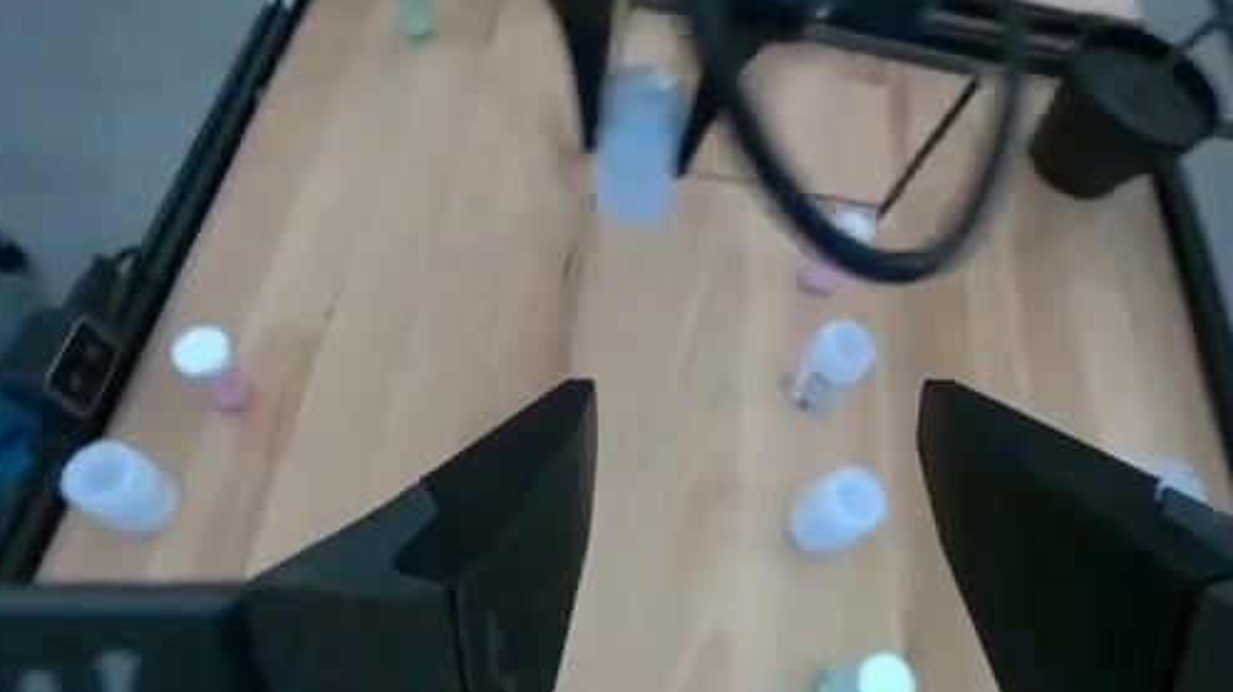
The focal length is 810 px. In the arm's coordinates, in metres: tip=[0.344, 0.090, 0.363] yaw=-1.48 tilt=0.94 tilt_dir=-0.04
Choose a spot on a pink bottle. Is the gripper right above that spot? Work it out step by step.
Pink bottle: pixel (199, 355)
Where the gripper would land: (579, 684)
Gap right in the image: about -0.205 m
Gap up in the image: about 0.144 m
Image right, in the arm's axes = (cos(yaw), sin(yaw)) = (cos(-1.48), sin(-1.48)) = (0.091, -0.996)
Image up, in the arm's axes = (-sin(yaw), cos(yaw)) = (0.996, 0.091)
Move = gap right * image right + gap up * image up = -0.205 * (0.091, -0.996) + 0.144 * (0.996, 0.091) = (0.125, 0.217) m
New position = tip + move = (0.344, 0.090) + (0.125, 0.217) = (0.469, 0.307) m
Distance to move = sqrt(0.125^2 + 0.217^2) = 0.250 m
Lined up (within 0.02 m)? 0.250 >= 0.02, so no
